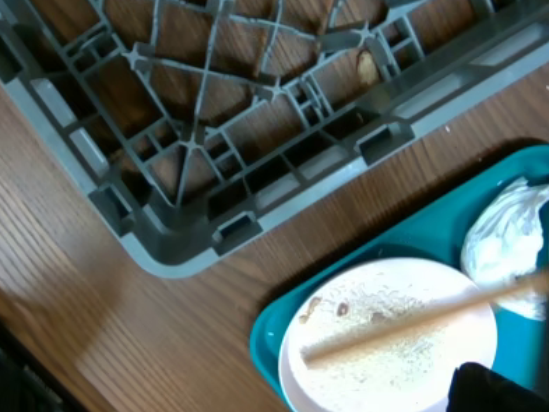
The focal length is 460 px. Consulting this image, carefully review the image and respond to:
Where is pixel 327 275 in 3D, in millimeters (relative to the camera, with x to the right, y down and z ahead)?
(43, 58, 381)

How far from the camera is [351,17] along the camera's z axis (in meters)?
0.319

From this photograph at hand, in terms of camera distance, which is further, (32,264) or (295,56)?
(32,264)

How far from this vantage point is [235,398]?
40.8 cm

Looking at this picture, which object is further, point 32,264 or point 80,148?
point 32,264

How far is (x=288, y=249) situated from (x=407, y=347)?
0.142 metres

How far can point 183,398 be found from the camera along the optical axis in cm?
40.1

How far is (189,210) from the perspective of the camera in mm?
323

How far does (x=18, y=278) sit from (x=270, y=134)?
22.9 centimetres

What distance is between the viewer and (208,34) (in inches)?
12.08

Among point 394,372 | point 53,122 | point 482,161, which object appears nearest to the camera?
point 53,122

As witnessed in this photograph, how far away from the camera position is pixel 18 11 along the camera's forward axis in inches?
10.03

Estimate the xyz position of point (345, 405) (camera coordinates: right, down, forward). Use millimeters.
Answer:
(64, 182, 414)

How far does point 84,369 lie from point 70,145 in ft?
0.773

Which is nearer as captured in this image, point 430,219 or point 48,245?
point 48,245

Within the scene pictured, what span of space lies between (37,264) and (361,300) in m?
0.266

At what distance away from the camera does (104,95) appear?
305 millimetres

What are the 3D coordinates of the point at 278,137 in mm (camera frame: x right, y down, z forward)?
(2, -49, 332)

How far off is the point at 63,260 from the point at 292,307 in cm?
19.1

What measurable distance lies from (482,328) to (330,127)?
0.222 metres

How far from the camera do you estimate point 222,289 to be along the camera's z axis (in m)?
0.373

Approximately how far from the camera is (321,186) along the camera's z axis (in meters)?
0.250

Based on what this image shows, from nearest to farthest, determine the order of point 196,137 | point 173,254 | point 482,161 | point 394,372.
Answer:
point 173,254, point 196,137, point 482,161, point 394,372
